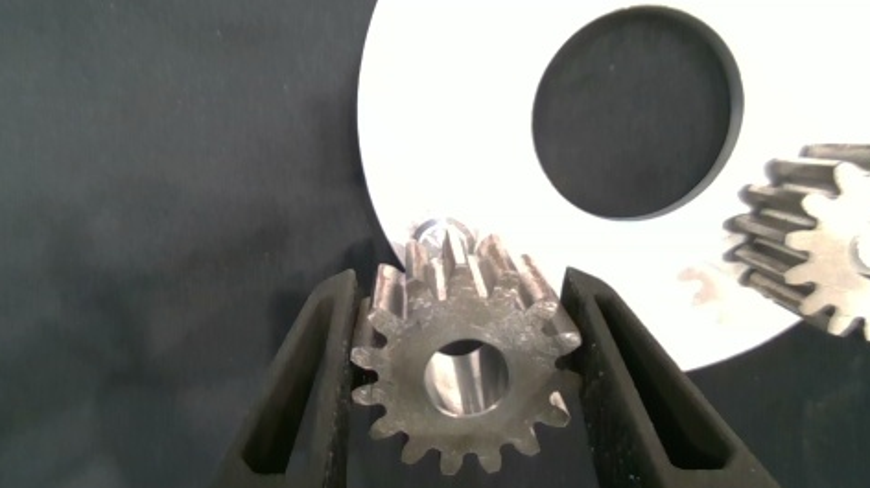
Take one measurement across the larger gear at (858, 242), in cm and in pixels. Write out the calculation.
Real span ≈ 3.6 cm
Edges: (858, 146), (858, 323)
Span in the image = 323 - 146 = 177 px
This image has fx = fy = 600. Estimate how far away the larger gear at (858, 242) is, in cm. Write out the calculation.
Depth = focal length * real span / span in the image = 600 * 3.6 / 177 = 12.2 cm
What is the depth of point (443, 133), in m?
0.15
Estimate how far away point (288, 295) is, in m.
0.17
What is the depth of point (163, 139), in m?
0.16
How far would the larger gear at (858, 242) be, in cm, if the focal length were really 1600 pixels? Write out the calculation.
Depth = focal length * real span / span in the image = 1600 * 3.6 / 177 = 32.5 cm
